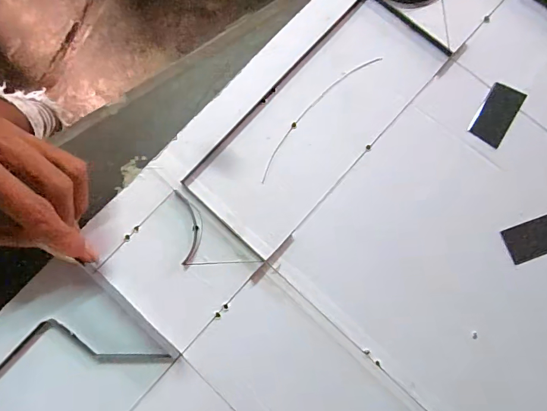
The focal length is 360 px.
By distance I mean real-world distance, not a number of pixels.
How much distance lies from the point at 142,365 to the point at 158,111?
0.186 m

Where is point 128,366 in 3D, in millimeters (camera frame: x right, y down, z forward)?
(-93, 103, 232)

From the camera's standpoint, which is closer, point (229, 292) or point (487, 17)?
point (229, 292)

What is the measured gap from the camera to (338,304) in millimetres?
242

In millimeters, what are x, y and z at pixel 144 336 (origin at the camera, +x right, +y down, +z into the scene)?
(-85, 85, 237)

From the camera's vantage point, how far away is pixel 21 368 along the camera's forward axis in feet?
0.761

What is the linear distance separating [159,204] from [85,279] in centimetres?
6.9

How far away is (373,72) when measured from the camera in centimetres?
26.6

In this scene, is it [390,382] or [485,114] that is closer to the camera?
[390,382]

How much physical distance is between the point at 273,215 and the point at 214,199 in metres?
0.043

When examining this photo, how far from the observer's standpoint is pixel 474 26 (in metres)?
0.270

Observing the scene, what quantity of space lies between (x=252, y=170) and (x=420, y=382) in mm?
176

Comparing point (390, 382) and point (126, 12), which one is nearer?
point (390, 382)

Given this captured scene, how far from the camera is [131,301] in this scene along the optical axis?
0.790ft

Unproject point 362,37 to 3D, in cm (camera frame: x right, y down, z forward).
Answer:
(6.7, -12.4, 26.9)

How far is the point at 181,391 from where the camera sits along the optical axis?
23.1cm

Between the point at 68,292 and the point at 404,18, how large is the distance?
307mm

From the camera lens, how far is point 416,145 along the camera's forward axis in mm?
258

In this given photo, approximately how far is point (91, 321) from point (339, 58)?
0.252 m

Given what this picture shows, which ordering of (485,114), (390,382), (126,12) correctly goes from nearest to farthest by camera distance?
1. (390,382)
2. (485,114)
3. (126,12)

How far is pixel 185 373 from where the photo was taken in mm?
233

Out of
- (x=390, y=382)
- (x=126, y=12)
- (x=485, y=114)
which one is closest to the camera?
(x=390, y=382)

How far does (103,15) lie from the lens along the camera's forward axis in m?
1.180
